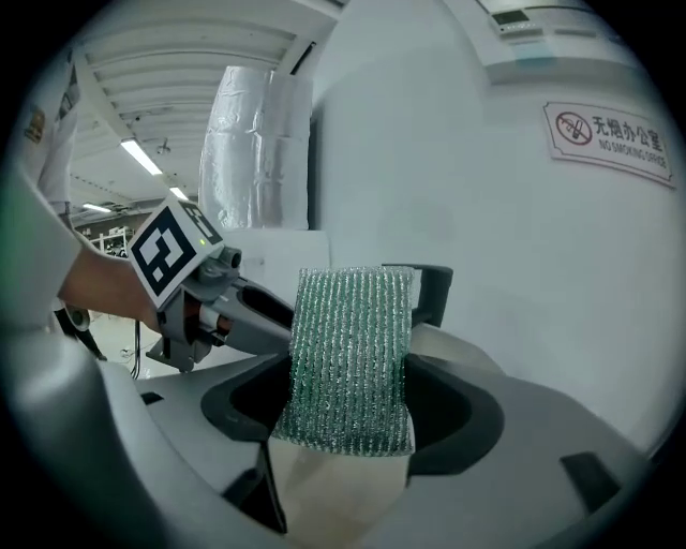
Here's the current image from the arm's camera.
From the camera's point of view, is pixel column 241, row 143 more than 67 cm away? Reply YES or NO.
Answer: NO
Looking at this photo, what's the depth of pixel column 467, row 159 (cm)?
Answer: 21
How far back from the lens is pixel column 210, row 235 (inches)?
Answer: 5
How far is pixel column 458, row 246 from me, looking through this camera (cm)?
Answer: 25
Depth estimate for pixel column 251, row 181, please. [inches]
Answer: 16
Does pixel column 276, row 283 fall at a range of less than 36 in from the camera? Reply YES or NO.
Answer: YES
